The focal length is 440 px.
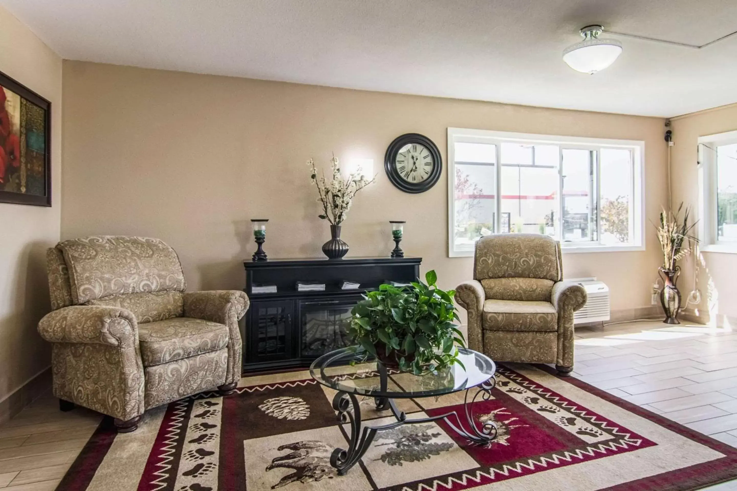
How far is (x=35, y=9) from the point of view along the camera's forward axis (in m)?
2.57

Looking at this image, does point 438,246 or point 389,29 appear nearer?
point 389,29

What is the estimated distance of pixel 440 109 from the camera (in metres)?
4.35

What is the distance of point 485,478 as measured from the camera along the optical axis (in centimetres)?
189

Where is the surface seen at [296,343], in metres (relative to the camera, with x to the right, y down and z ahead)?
(-0.57, 0.79, 3.49)

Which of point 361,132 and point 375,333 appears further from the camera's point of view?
point 361,132

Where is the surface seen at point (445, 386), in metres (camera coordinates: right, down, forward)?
(0.34, 0.62, 1.91)

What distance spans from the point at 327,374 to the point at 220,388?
1.20 metres

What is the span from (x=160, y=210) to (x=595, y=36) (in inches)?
136

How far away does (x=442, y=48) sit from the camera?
3.15 m

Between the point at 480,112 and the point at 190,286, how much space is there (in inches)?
128

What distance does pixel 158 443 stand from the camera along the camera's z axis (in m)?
2.22

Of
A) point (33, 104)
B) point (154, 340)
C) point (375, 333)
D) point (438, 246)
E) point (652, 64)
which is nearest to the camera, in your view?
point (375, 333)

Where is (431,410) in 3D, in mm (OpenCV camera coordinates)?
(374, 984, 2598)

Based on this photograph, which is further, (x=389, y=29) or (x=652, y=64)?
(x=652, y=64)

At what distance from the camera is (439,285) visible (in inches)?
172

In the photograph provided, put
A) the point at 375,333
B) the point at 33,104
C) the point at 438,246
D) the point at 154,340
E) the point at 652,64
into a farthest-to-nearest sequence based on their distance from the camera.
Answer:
the point at 438,246 → the point at 652,64 → the point at 33,104 → the point at 154,340 → the point at 375,333

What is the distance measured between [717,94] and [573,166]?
4.66 ft

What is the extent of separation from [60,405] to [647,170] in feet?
20.0

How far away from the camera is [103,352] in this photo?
237cm

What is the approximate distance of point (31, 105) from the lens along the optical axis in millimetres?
2865

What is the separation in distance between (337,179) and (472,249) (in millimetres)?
1609

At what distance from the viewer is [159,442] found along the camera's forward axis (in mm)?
2227
